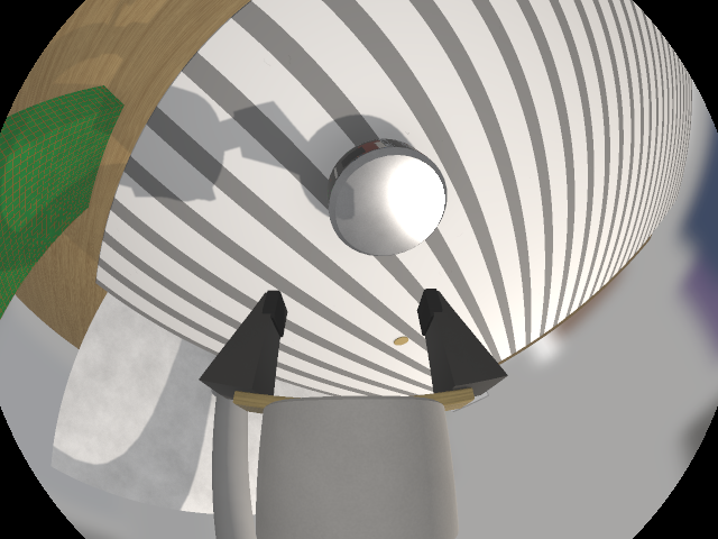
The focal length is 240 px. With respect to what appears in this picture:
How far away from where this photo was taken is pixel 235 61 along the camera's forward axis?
9.6 cm

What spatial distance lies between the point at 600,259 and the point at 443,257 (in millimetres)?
448

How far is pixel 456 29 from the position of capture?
9.7cm

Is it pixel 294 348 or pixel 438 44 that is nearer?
pixel 438 44

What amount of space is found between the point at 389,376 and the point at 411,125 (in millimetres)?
433

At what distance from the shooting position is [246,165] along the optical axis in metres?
0.15

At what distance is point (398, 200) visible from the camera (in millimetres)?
151

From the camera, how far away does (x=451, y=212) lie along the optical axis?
8.08 inches

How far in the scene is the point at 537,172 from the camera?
0.18 m

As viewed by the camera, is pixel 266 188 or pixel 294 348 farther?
pixel 294 348

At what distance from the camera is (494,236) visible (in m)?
0.23

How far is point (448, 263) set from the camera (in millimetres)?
249

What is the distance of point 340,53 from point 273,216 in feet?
0.43

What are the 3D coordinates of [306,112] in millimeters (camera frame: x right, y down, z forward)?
(-35, -104, 132)

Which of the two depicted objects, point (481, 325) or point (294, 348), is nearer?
point (294, 348)

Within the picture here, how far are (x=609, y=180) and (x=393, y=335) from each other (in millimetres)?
418

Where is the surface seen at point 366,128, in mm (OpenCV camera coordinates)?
(5, -98, 146)

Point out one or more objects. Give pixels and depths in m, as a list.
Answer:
- coin [401,340]: 0.341 m
- can [385,198]: 0.148 m
